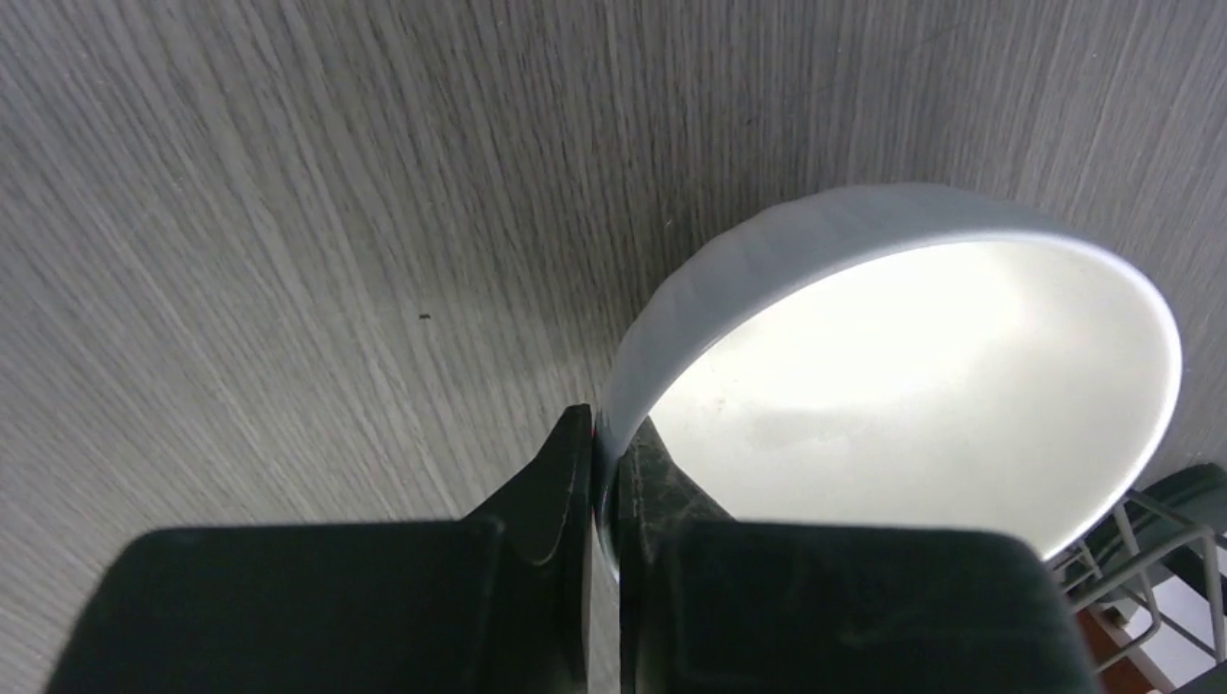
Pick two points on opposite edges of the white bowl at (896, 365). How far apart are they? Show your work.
True span ~ 10.9 cm
Edges: (611, 374), (1179, 368)
Apparent span = sqrt((1179 - 611)**2 + (374 - 368)**2) = 568 px
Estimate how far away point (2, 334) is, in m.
0.125
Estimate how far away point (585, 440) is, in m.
0.123
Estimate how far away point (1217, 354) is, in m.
0.288
